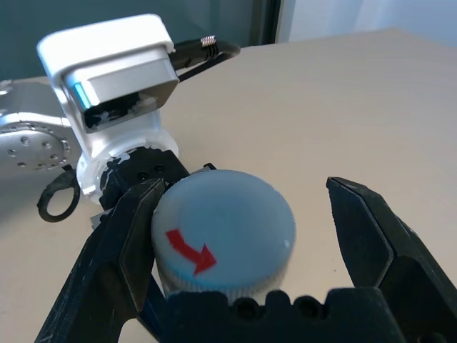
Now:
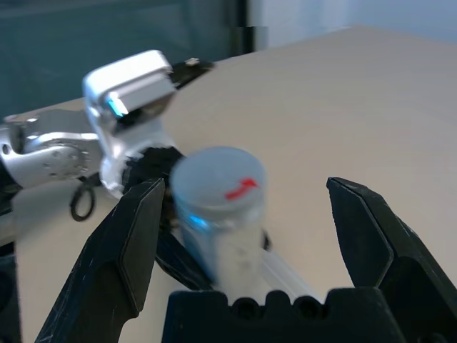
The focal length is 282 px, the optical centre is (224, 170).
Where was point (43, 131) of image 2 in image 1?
[12, 110]
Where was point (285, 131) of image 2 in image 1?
[302, 137]
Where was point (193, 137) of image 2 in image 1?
[200, 129]
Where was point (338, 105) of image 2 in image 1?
[363, 115]
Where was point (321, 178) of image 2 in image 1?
hidden
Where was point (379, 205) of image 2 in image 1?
on the gripper
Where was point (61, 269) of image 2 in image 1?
[32, 264]
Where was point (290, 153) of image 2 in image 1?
[304, 163]
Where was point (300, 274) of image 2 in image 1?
hidden
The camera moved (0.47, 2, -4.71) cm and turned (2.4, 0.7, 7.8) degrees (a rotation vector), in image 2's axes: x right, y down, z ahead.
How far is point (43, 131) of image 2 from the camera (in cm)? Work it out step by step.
Same point in image 1: (12, 110)
Lens distortion: small
Corrected for the turn = (12, 110) rotated by (-2.4, -0.7, -7.8) degrees = (2, 151)
Disparity in x = 2 − 43 = -41 px
Pixels from centre = 2 − 224 = -222 px
Depth = (focal length × move right − pixels from centre × move ahead) ÷ disparity = (282 × 0.47 − (-222) × (-4.71)) ÷ (-41) = (132.54 − 1045.62) ÷ (-41) = -913.08 ÷ (-41) = 22.3 cm
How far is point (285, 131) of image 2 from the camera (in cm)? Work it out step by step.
Same point in image 1: (302, 137)
Lens distortion: small
Corrected for the turn = (302, 137) rotated by (-2.4, -0.7, -7.8) degrees = (294, 139)
Disparity in x = 294 − 285 = 9 px, too small to triangulate
Depth by eye ≈ 54.2 cm
